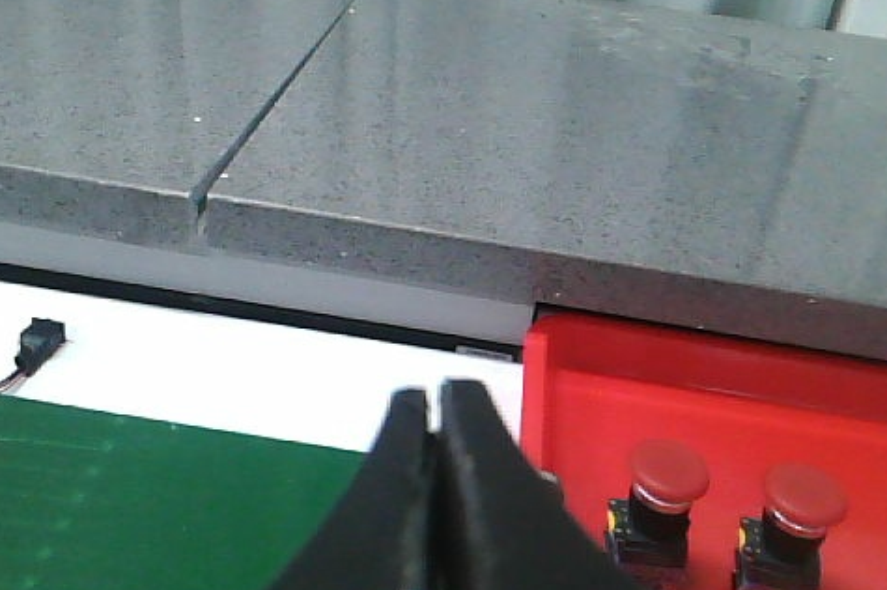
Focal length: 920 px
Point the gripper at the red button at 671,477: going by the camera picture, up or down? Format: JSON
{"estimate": "down"}
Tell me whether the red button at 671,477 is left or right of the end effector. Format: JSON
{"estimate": "right"}
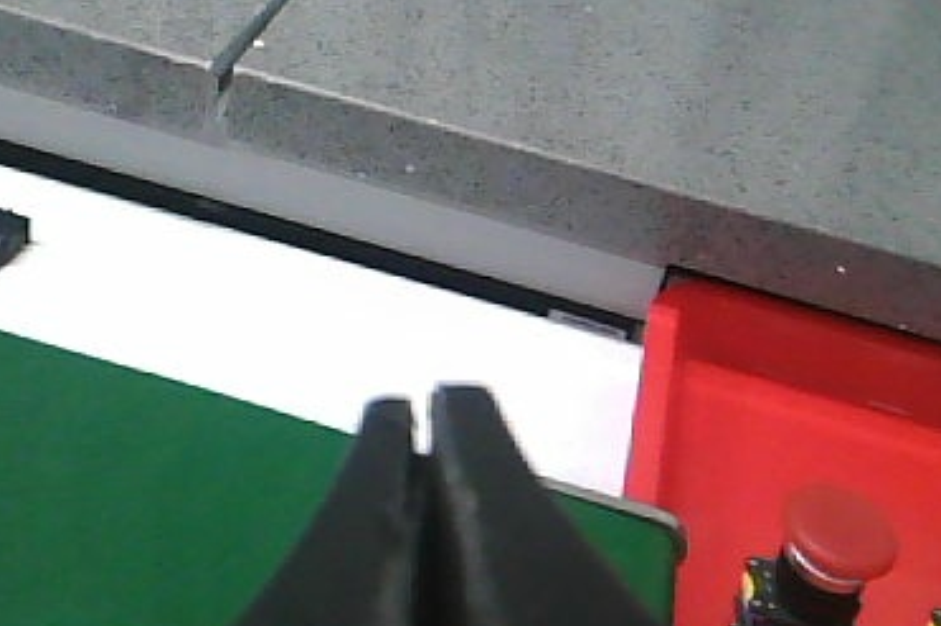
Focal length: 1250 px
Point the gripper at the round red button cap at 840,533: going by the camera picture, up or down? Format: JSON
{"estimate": "down"}
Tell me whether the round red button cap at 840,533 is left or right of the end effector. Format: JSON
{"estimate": "right"}
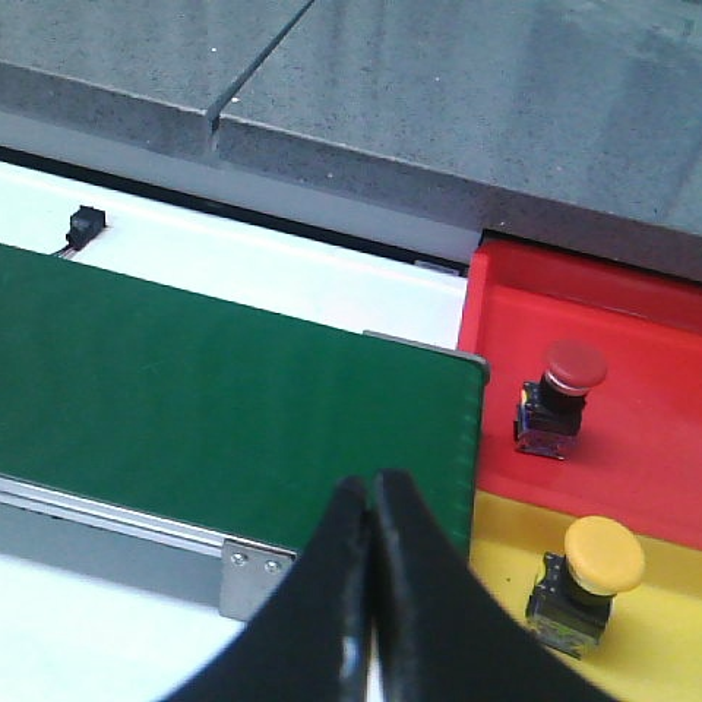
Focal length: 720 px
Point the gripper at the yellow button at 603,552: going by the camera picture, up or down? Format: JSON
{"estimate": "down"}
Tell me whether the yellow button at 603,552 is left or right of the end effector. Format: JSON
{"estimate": "right"}
